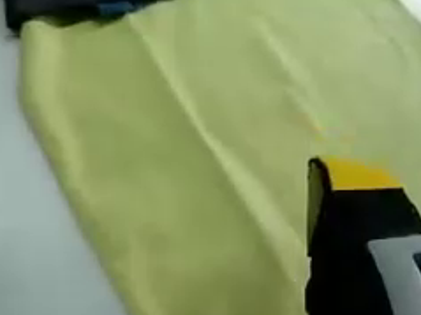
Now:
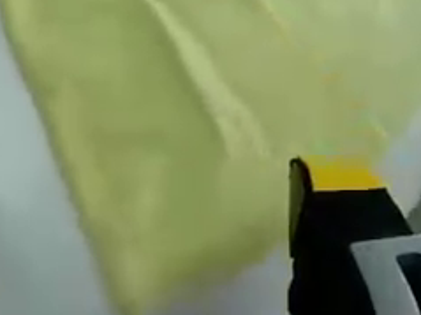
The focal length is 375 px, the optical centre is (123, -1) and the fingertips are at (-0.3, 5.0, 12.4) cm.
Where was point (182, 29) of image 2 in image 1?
[237, 163]
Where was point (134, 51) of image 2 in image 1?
[193, 195]
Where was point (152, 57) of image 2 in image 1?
[211, 199]
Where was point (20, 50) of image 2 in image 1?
[73, 194]
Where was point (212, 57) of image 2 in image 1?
[270, 191]
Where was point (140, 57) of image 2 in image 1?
[199, 201]
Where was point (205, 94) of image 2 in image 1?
[266, 231]
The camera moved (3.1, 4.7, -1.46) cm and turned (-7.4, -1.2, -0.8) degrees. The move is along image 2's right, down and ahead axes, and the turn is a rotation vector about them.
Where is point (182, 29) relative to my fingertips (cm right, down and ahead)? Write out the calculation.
In image 1: (237, 163)
Lens distortion: too large to triangulate
Depth by eye ~ 19.7 cm
Right of the camera = (x - centre x) * depth / focal length = (182 - 123) * 19.7 / 375 = 3.1 cm
Down from the camera = (y - centre y) * depth / focal length = (29 - (-1)) * 19.7 / 375 = 1.6 cm
From the fingertips = (right, down, depth) - fingertips = (3.1, 1.6, 19.7) - (-0.3, 5.0, 12.4) = (3.4, -3.4, 7.3) cm
If I closed now, would that point be between the fingertips? no
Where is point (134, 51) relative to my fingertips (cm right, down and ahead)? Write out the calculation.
In image 1: (193, 195)
Lens distortion: too large to triangulate
Depth by eye ~ 18.5 cm
Right of the camera = (x - centre x) * depth / focal length = (134 - 123) * 18.5 / 375 = 0.5 cm
Down from the camera = (y - centre y) * depth / focal length = (51 - (-1)) * 18.5 / 375 = 2.6 cm
From the fingertips = (right, down, depth) - fingertips = (0.5, 2.6, 18.5) - (-0.3, 5.0, 12.4) = (0.8, -2.4, 6.1) cm
If I closed now, would that point be between the fingertips? no
